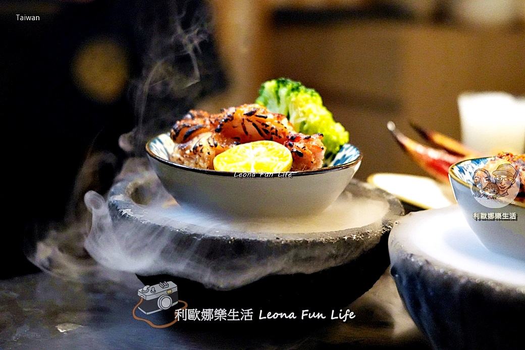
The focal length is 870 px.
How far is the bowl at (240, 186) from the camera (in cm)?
47.3
